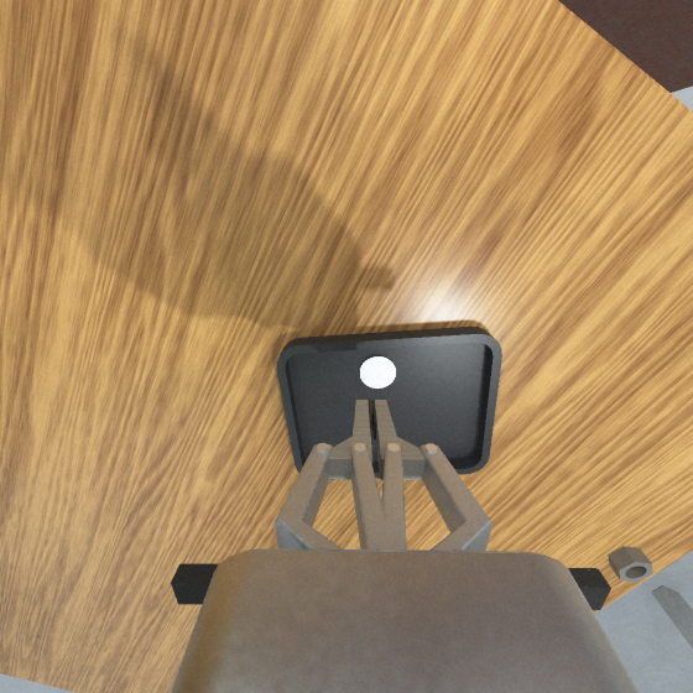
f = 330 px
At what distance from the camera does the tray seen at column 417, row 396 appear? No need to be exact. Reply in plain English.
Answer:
The range from the camera to the tray seen at column 417, row 396 is 0.23 m.
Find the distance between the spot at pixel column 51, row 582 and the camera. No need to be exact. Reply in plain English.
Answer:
From where the picture was taken, the spot at pixel column 51, row 582 is about 0.33 m away.
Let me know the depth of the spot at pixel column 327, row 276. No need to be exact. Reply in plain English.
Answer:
The picture puts the spot at pixel column 327, row 276 at a depth of 0.20 m.
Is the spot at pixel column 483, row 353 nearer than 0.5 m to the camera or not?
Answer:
yes
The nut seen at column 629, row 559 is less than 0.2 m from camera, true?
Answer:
no
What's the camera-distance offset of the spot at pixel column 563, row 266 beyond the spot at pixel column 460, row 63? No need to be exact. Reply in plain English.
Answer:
Seen from the camera, the spot at pixel column 563, row 266 lies further off than the spot at pixel column 460, row 63 by about 0.04 m.
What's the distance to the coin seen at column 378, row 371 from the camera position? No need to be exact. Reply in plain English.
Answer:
The coin seen at column 378, row 371 has a depth from the camera of 0.22 m.
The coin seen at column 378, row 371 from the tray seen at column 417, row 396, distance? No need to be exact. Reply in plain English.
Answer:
Measured point to point, the coin seen at column 378, row 371 and the tray seen at column 417, row 396 are 0.03 m apart.
